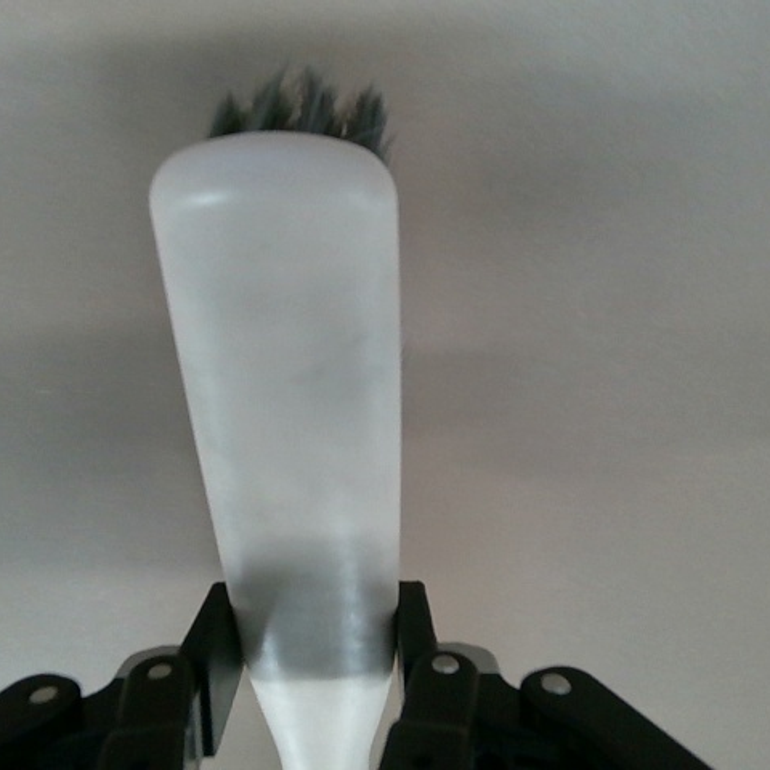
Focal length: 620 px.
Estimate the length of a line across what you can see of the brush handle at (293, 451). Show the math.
True span ~ 4.2 cm
Opposite edges: (198, 453), (400, 449)
Apparent span = sqrt((400 - 198)**2 + (453 - 449)**2) = 202 px
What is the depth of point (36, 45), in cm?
16.3
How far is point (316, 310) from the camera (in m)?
0.114
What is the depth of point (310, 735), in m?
0.147
